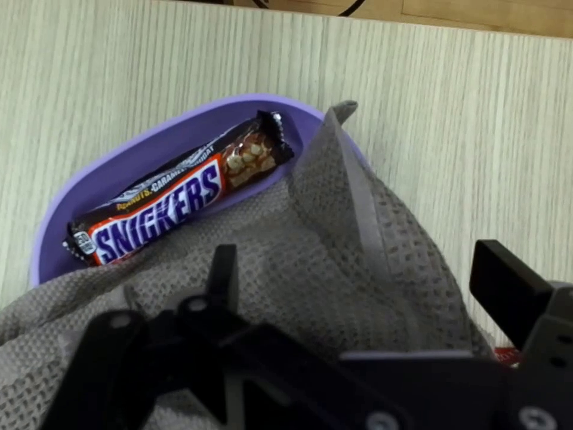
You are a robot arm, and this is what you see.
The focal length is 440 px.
How far is point (81, 141) from where the picture was taken?

0.248 m.

What is the distance between the camera and point (147, 324)?

0.108 m.

How far do you reckon point (2, 385) is from point (280, 53)?

0.217 m.

In the actual world, point (293, 178) is how far from point (20, 64)?

0.173 m.

